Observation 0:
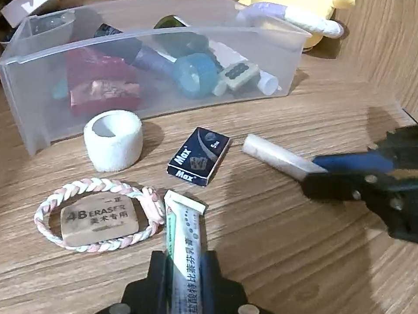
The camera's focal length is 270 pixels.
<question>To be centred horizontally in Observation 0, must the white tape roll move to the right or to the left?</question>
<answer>right</answer>
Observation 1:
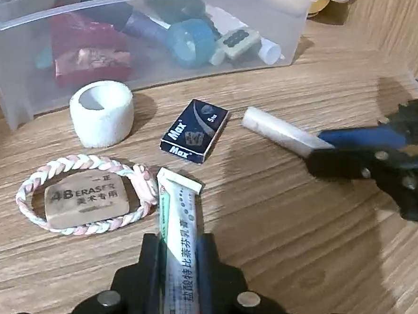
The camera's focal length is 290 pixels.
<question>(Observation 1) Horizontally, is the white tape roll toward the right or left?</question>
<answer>left</answer>
